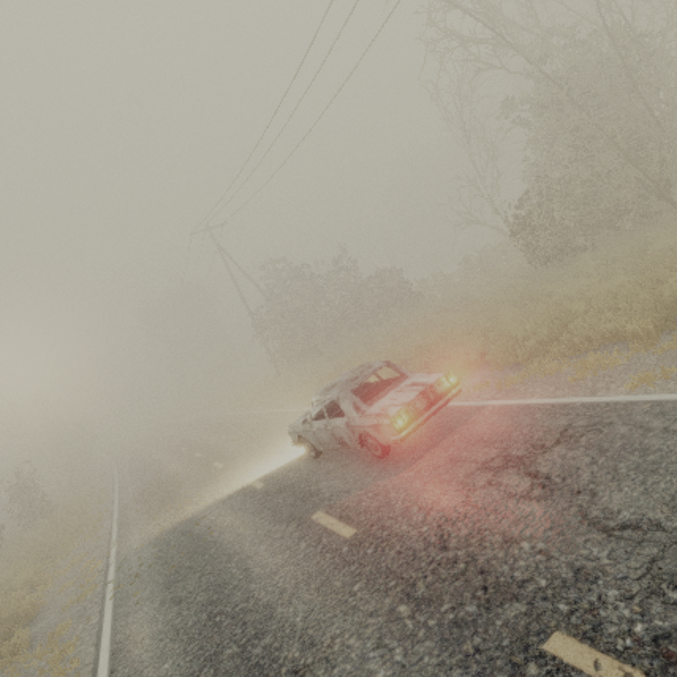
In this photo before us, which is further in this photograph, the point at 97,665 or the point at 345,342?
the point at 345,342

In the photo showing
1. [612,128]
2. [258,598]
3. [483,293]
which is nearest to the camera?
[258,598]

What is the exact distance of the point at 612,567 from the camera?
419 cm

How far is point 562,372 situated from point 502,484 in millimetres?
3894

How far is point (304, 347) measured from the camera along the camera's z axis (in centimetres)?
3266

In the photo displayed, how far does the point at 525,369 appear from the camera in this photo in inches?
416

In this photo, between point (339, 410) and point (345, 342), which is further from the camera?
point (345, 342)

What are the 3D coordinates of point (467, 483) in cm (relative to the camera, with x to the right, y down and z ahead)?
(165, 184, 674)

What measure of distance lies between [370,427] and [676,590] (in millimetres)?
5443

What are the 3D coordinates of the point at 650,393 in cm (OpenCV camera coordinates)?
(410, 69, 689)

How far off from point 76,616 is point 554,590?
10.7 m

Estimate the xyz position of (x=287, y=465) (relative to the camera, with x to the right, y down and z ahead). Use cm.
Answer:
(-124, 298, 1220)

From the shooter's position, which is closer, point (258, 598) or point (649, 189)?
point (258, 598)

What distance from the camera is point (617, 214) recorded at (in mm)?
17332

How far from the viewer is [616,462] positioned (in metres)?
5.52

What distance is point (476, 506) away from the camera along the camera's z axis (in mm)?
6072

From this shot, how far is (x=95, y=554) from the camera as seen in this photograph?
609 inches

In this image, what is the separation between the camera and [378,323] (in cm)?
3098

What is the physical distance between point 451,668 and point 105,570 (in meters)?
11.7

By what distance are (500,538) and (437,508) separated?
1306 mm

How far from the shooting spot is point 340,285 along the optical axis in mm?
30972

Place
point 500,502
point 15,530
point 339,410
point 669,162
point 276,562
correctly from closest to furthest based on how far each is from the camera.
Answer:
1. point 500,502
2. point 276,562
3. point 339,410
4. point 669,162
5. point 15,530
